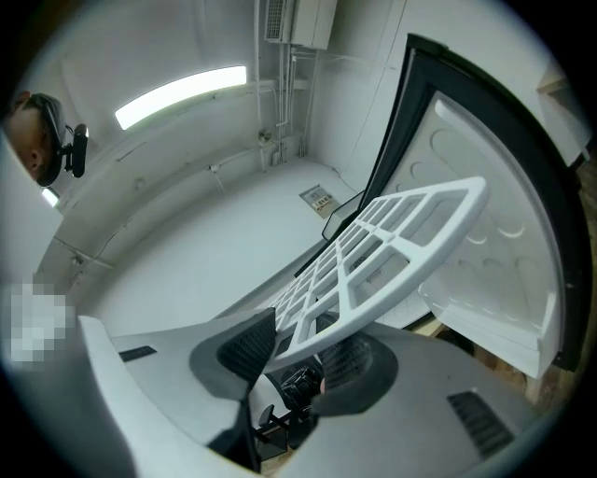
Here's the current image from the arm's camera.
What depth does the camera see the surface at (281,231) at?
Its depth is about 1605 mm.
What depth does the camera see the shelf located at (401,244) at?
Its depth is about 64 mm.
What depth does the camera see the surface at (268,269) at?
Its depth is about 1428 mm.
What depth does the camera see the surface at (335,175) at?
Its depth is about 2049 mm.
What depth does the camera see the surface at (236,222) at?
Its depth is about 1613 mm.
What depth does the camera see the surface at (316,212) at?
Its depth is about 1745 mm.
